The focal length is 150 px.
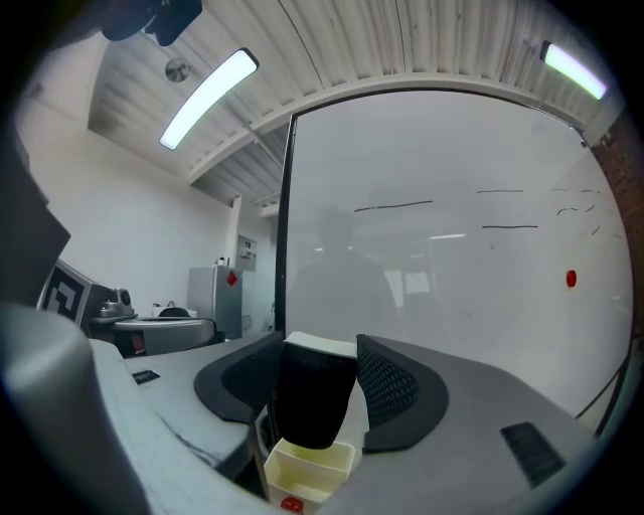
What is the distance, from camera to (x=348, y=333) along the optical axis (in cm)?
21.1

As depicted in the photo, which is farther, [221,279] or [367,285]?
[221,279]

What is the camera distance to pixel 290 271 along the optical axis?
26.6cm

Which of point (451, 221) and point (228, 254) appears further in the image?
point (228, 254)

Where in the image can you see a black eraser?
(314, 402)

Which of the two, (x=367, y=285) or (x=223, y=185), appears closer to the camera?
(x=367, y=285)

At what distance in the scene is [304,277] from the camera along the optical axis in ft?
0.835

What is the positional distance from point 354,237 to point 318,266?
0.245 ft

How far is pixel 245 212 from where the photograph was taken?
300.6 centimetres

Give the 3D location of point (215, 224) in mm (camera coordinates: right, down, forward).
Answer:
(-2048, -620, 2565)

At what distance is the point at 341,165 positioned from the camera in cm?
27.6

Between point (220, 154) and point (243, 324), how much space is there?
2.977m

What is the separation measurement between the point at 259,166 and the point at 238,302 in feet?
7.487

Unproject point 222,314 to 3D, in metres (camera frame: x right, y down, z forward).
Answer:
(-1.451, 0.846, 1.926)

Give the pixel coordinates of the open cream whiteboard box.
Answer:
(308,469)

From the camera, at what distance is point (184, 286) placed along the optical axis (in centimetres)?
193.1

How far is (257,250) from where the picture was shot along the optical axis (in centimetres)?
327.8

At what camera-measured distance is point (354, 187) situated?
256 mm

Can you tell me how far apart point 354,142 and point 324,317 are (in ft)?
1.155
